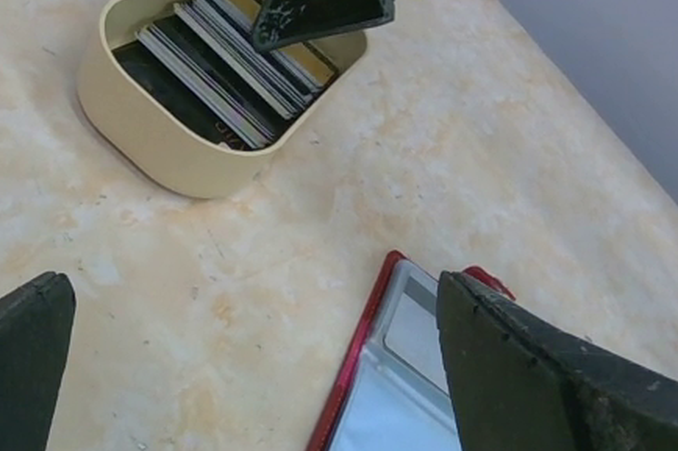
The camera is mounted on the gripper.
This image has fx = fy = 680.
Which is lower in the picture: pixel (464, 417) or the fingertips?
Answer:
Pixel (464, 417)
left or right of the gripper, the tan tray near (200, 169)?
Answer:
Left
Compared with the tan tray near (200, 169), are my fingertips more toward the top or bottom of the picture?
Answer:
Bottom
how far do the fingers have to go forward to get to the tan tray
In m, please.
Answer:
0.123 m
